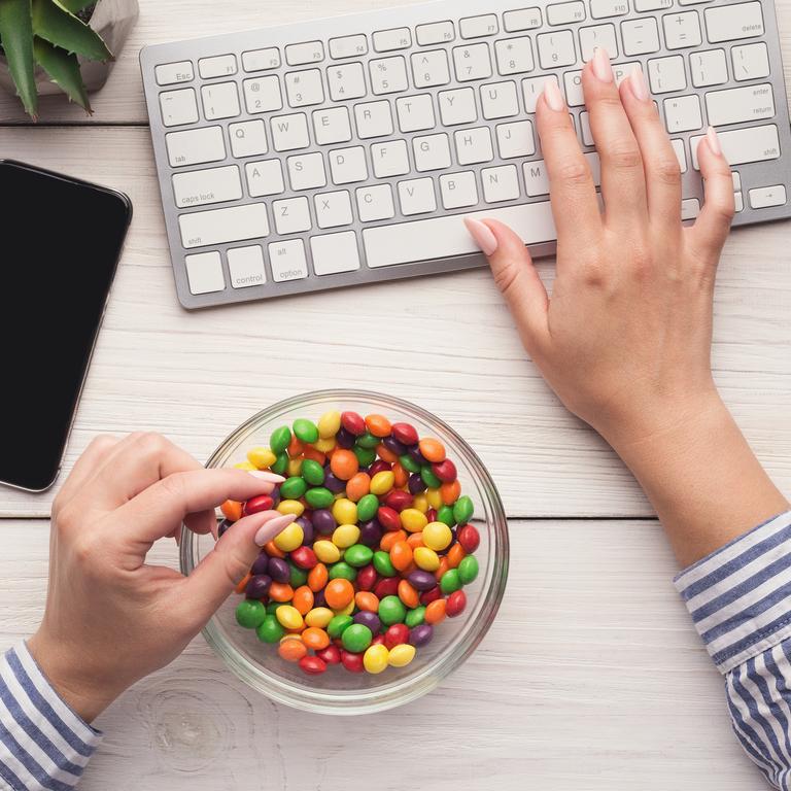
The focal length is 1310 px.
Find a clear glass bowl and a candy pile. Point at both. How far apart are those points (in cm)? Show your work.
Clear glass bowl: pixel (446, 634), depth ≈ 58.3 cm
Candy pile: pixel (357, 544), depth ≈ 57.6 cm
Difference in the image plane ≈ 5.7 cm
Depth difference = 58.3 - 57.6 = 0.7 cm
Distance = sqrt(difference in the image plane^2 + depth difference^2) = sqrt(5.7^2 + 0.7^2) = 5.7 cm
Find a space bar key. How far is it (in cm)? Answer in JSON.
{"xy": [451, 234], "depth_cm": 57.8}
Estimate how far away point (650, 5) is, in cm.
57.3
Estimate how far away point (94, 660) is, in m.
0.54
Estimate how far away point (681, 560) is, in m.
0.58
